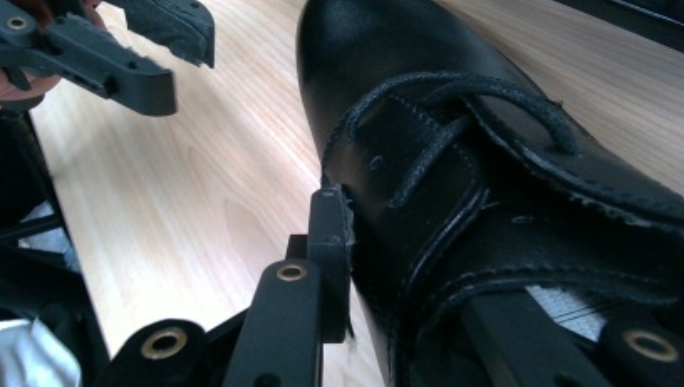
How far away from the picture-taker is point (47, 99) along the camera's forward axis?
1.217ft

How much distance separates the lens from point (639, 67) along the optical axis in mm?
162

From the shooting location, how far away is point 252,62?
262 mm

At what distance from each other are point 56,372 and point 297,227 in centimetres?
21.6

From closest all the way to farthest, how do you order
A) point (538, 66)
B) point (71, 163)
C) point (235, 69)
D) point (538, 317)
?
point (538, 317) → point (538, 66) → point (235, 69) → point (71, 163)

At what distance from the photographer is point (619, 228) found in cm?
6.3

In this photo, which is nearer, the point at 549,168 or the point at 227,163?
the point at 549,168

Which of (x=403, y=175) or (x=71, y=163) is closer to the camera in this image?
(x=403, y=175)

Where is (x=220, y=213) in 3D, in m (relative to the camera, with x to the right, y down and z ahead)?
(-0.078, 0.013, 0.233)

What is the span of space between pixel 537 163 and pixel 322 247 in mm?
44

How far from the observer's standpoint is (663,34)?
158mm

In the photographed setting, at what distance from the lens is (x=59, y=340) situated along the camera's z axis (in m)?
0.275

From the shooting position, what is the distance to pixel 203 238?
232mm

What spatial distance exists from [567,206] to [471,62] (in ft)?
0.199

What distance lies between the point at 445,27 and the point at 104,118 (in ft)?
1.017

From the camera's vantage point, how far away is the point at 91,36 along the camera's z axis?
0.390 ft

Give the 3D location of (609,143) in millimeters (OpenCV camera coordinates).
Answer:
(115, -22, 158)

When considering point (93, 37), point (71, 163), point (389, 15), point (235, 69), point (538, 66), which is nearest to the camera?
point (93, 37)

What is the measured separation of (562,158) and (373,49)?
0.265ft

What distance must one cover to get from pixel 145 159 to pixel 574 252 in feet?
0.959

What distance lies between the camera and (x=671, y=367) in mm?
50

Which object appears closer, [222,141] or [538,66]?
[538,66]

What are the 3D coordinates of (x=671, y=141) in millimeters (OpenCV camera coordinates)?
(134, -21, 149)
